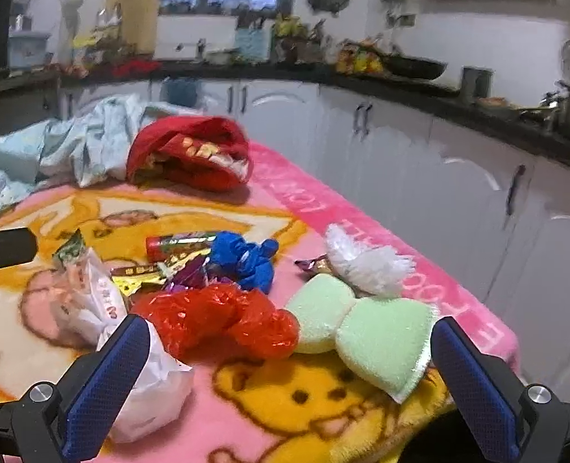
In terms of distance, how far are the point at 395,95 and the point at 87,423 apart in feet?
4.080

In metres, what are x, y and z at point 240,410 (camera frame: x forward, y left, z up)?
(0.225, 0.032, -0.129)

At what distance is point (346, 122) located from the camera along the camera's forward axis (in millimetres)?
1454

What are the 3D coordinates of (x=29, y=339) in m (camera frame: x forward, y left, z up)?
(0.242, 0.233, -0.099)

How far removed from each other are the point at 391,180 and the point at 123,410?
1180 mm

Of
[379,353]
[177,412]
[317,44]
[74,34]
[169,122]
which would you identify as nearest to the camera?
[177,412]

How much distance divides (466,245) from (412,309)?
74.4 centimetres

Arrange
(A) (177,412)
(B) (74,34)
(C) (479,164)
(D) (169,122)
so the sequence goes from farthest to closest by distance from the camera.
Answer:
(B) (74,34) > (C) (479,164) > (D) (169,122) > (A) (177,412)

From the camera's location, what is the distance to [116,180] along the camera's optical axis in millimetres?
583

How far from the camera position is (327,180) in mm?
1678

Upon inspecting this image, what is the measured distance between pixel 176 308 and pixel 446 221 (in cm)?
90.5

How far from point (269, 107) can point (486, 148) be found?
1097 millimetres

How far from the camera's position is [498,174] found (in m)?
0.749

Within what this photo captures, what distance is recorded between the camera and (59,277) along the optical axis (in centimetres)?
32.8

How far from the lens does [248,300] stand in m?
0.259

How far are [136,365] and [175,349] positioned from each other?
0.481ft

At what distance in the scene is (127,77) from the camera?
4.338 feet

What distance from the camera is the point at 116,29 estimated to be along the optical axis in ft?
4.746

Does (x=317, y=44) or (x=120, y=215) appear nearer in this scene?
(x=120, y=215)

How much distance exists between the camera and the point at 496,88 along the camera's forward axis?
120.7 centimetres

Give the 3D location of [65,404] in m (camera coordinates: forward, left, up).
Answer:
(0.066, 0.055, -0.044)

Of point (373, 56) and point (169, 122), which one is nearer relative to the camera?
point (169, 122)

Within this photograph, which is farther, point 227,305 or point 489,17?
point 489,17
